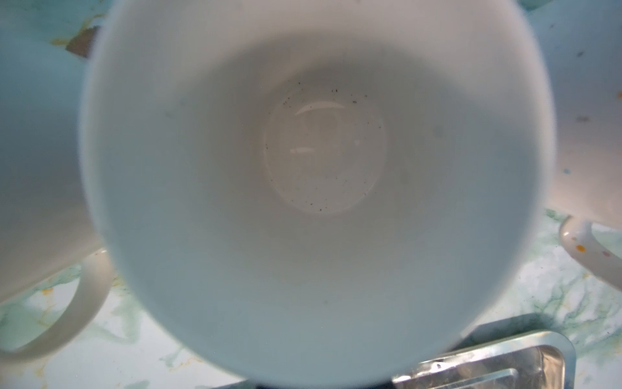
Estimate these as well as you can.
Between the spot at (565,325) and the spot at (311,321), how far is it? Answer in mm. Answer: 262mm
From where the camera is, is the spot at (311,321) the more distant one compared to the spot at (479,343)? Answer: No
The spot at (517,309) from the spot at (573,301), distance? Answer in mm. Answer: 53mm
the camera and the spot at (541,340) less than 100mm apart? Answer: No
